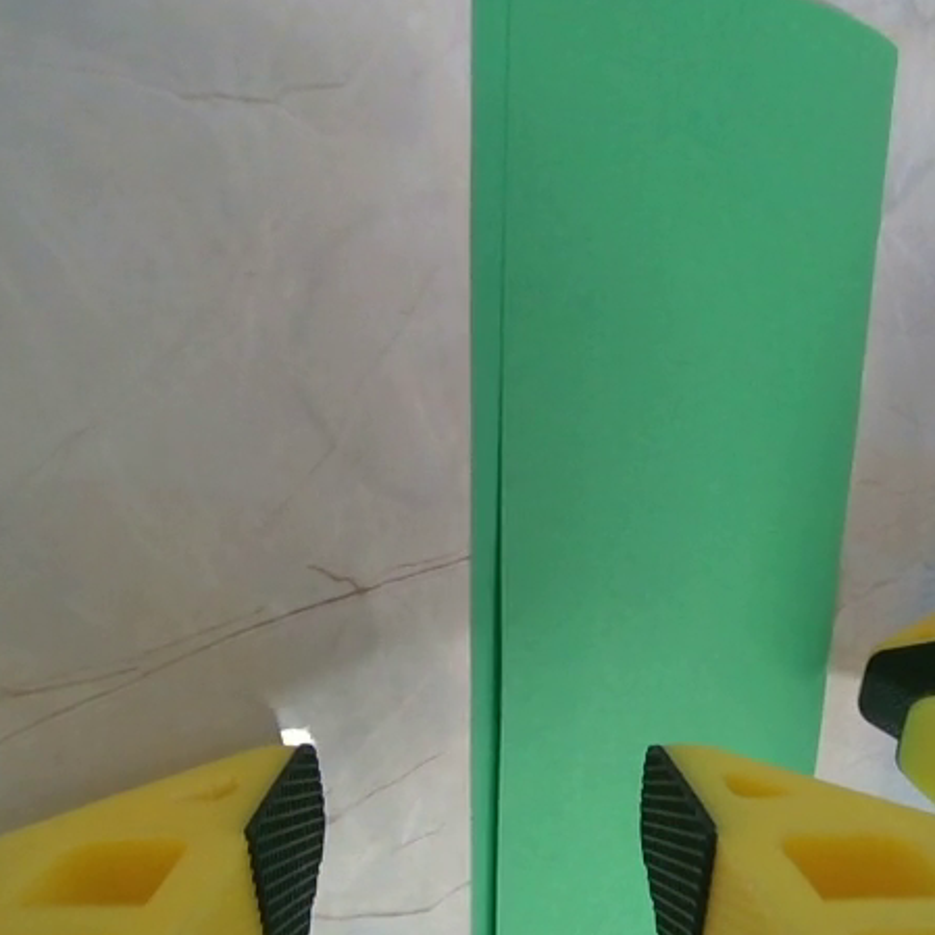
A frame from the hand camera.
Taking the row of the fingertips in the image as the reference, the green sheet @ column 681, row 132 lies above it.
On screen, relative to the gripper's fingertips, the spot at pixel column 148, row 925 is lower.
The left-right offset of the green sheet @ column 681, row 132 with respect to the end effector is 3.0 cm right.
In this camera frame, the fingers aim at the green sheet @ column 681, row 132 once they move up.
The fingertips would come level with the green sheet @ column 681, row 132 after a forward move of 6.1 cm.
